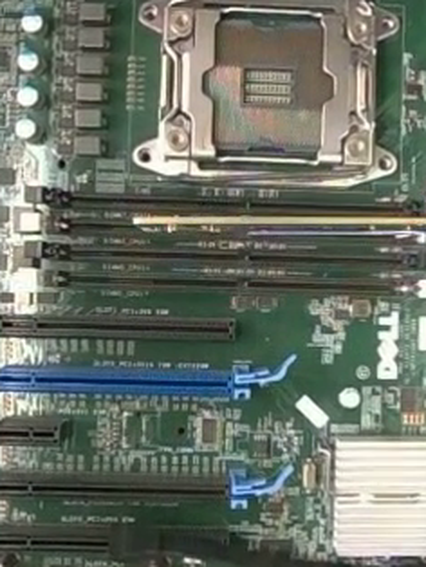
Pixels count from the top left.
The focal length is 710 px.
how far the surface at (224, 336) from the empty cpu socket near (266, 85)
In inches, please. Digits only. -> 3.9
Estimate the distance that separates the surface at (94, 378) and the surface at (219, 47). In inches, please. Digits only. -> 5.4
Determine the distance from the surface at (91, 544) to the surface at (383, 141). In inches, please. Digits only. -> 7.6
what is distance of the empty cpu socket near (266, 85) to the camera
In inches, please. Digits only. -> 10.9
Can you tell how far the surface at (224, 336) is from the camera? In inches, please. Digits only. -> 10.8
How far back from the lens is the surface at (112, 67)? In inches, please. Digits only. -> 11.0
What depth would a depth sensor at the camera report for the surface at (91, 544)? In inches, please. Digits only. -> 10.6
